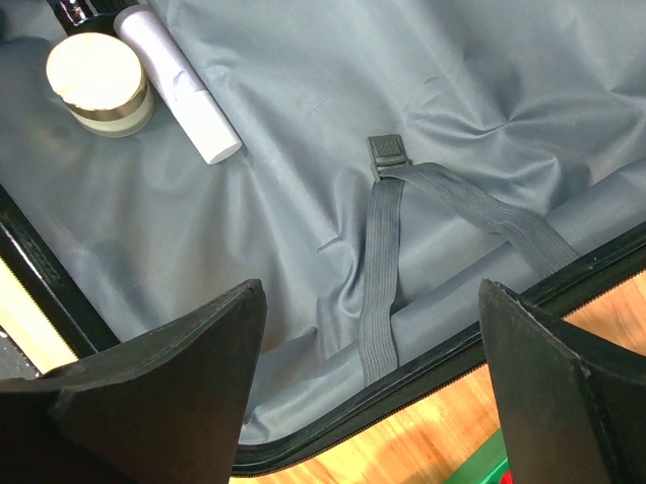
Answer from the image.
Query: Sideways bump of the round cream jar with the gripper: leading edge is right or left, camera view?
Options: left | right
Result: left
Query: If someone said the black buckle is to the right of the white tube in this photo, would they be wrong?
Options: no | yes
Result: no
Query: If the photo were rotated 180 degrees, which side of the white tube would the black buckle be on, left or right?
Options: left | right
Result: left
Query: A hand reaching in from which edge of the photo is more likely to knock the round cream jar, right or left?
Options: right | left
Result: left
